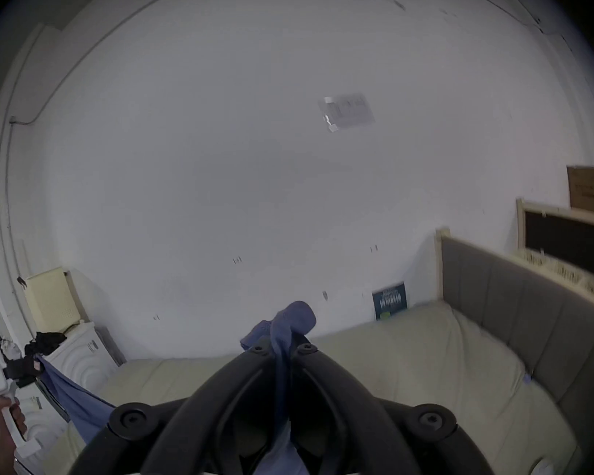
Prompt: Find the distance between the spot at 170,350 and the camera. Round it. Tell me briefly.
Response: About 40 inches.

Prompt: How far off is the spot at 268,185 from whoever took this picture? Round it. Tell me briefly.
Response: 33 inches.

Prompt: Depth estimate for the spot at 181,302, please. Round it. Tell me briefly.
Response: 37 inches or so.

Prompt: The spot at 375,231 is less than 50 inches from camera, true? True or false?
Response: True

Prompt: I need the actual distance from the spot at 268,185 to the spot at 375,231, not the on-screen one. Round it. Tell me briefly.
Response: About 20 inches, straight-line.

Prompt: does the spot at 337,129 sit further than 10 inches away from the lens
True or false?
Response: True

